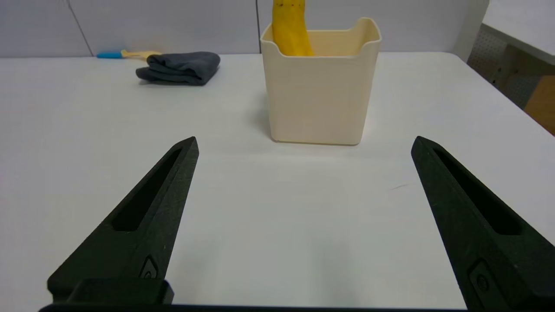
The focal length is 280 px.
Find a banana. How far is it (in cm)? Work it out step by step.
Pixel: (292, 41)
Opposite edges: (273, 31), (305, 25)
Size in the image = √((305 - 273)² + (31 - 25)²) = 33 px
True size ≈ 3.8 cm
Distance = focal length × true size / size in the image = 280 × 3.8 / 33 = 32.2 cm
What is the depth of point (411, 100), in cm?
42.5
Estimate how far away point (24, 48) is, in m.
0.685
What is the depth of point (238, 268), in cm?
22.0
